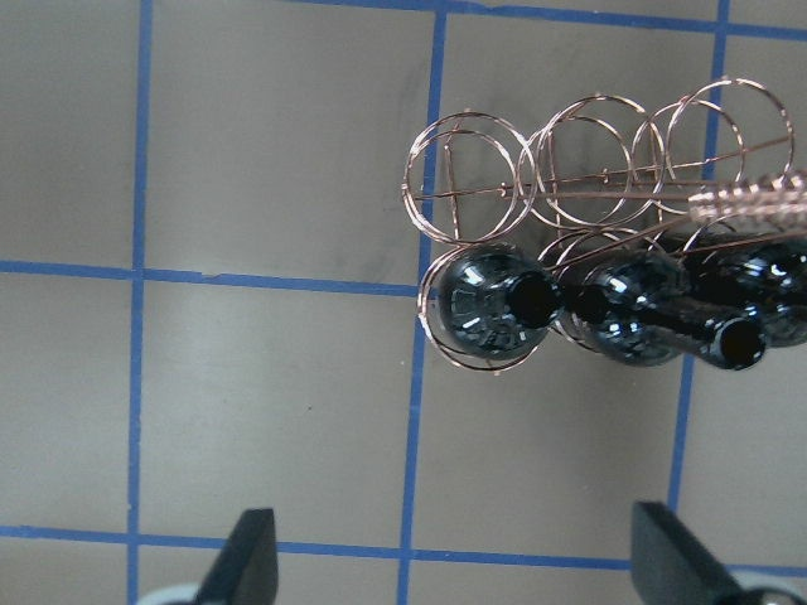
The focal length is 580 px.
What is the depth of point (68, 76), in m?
0.481
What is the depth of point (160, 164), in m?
0.489
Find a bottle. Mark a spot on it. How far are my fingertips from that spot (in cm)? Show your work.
Where the fingertips would meet: at (450, 517), depth ≈ 16.0 cm
Bottle: at (499, 301), depth ≈ 25.6 cm
Forward = object depth − fingertip depth = 25.6 − 16.0 = 9.6 cm
Right of the fingertips ≈ 2.8 cm
Down from the fingertips ≈ -5.9 cm
Total distance = √(forward² + right² + down²) = √(9.6² + 2.8² + (-5.9)²) = 11.6 cm
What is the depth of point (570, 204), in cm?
49.7
